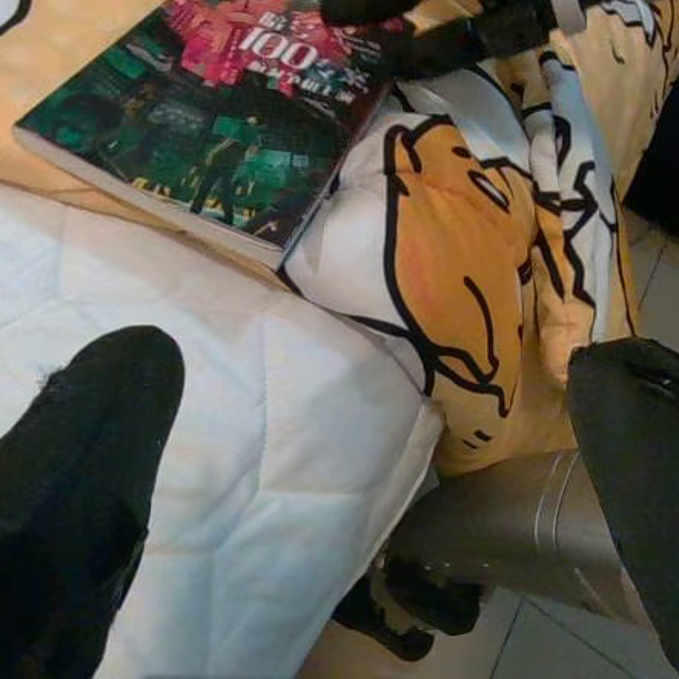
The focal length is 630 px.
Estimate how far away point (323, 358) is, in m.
0.30
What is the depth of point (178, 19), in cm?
33.4
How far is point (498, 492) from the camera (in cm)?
43.4
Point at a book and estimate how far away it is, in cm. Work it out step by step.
Pixel: (217, 94)
Opposite edges: (123, 37), (345, 150)
Apparent span = √((345 - 123)² + (150 - 37)²) = 249 px
Real span ≈ 12.6 cm
Distance from the camera = focal length · real span / apparent span = 630 · 12.6 / 249 = 31.9 cm
